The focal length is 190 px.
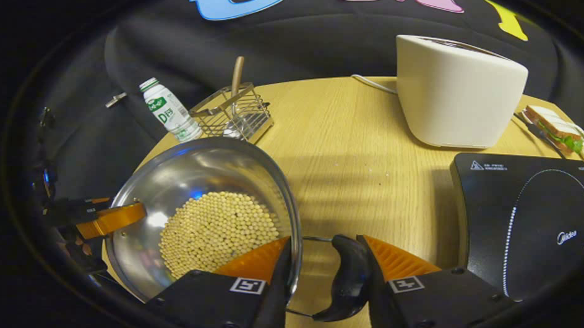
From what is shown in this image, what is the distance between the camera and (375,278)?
2.88 inches

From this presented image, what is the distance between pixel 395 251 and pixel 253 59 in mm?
692

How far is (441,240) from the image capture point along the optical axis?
11.8cm

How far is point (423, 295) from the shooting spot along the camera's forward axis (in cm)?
3.9

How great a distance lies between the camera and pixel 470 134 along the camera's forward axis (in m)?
0.138

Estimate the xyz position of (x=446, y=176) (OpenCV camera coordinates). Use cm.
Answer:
(17.6, 1.3, 15.9)

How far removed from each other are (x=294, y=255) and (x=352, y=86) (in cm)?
38.5

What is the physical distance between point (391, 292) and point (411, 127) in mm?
227

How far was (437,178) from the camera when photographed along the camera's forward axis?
0.530 feet

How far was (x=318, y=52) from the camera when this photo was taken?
47.1 cm

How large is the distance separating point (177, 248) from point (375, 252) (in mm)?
244

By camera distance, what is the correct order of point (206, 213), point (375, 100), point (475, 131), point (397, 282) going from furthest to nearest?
1. point (375, 100)
2. point (206, 213)
3. point (475, 131)
4. point (397, 282)

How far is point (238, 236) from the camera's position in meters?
0.187

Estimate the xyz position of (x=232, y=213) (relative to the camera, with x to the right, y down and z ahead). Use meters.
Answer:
(-0.073, 0.064, 0.208)

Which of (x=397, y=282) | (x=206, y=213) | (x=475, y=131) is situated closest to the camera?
(x=397, y=282)

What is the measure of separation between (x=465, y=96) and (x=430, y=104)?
47 millimetres

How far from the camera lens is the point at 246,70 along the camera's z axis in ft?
1.918

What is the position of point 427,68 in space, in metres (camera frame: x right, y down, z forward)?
(0.132, -0.119, 0.128)

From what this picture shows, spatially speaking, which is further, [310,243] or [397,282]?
[310,243]

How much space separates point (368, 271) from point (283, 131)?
267 millimetres

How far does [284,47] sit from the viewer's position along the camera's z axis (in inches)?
18.80

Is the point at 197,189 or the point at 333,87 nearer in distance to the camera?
the point at 197,189

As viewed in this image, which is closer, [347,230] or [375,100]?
[347,230]
